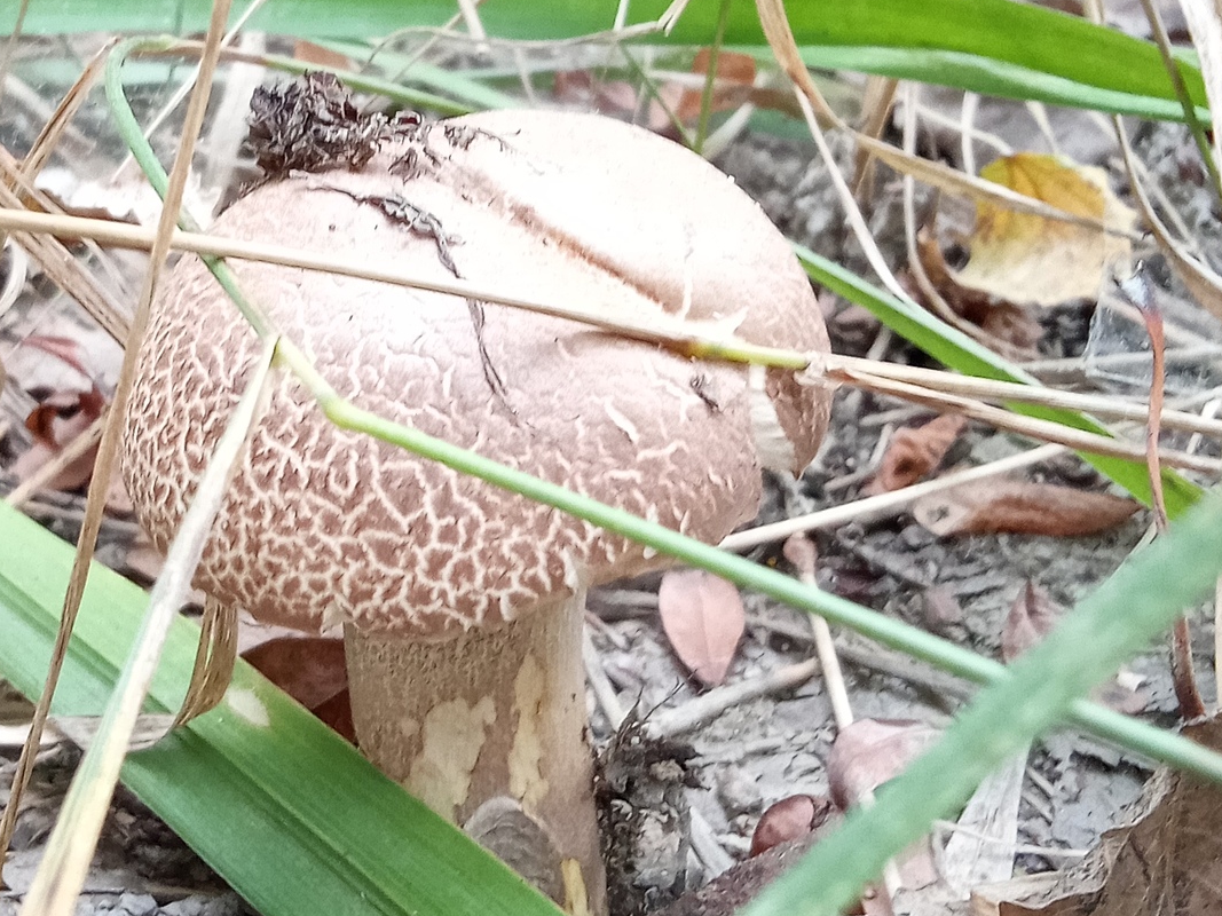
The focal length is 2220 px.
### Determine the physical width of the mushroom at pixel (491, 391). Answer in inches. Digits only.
2.4

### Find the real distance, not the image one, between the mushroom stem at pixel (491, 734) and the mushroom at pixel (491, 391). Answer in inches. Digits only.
1.8

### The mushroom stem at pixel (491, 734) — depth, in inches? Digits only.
8.7

